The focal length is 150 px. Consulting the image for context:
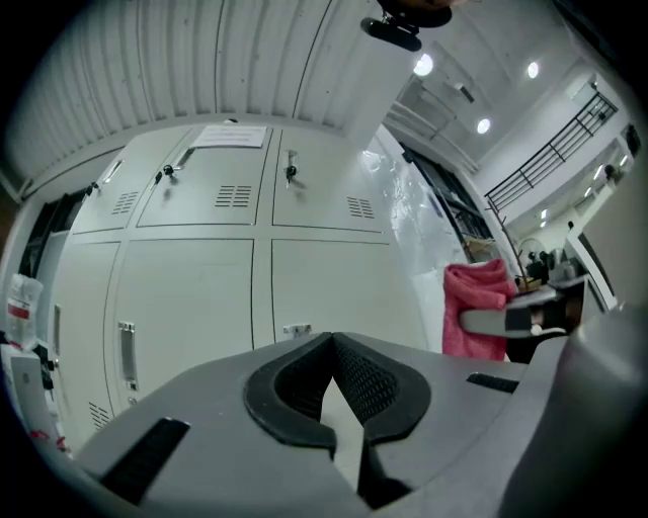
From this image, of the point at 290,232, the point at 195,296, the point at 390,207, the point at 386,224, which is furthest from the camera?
the point at 390,207

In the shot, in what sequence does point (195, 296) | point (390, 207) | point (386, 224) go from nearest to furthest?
1. point (195, 296)
2. point (386, 224)
3. point (390, 207)

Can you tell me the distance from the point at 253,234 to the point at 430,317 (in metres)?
0.403

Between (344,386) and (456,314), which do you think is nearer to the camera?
(344,386)

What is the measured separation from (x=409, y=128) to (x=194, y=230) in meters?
4.552

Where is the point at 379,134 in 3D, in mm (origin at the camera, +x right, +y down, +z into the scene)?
(817, -1964, 1972)

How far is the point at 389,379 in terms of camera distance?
0.166 feet

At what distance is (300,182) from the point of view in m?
0.343

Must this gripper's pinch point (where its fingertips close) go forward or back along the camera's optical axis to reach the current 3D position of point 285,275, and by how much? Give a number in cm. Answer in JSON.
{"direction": "forward", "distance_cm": 13.4}

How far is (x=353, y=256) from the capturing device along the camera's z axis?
0.302 m

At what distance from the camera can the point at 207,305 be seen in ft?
0.612

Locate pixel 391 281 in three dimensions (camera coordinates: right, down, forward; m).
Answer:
(0.134, 0.051, 0.307)

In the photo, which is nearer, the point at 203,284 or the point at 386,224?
the point at 203,284

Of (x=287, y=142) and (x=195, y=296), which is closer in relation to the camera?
(x=195, y=296)

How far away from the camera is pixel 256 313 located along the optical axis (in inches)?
8.15

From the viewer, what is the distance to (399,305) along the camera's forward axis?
290mm

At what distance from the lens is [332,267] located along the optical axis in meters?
0.277

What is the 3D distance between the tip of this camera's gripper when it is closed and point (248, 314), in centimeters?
15.7

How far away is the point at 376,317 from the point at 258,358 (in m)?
0.241

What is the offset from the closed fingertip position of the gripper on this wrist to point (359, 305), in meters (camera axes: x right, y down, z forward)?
(0.050, 0.031, 0.154)

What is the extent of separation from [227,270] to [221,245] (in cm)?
4.8

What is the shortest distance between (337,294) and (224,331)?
18.6 centimetres

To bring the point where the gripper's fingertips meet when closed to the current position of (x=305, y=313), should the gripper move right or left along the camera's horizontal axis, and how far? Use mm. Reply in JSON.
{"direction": "left", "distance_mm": 43}

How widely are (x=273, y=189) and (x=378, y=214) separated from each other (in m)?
0.262

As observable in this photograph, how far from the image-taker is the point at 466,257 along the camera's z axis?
4.556 ft

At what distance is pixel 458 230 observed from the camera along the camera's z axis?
6.045 ft

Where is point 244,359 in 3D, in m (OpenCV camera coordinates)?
(-0.041, 0.051, 0.062)
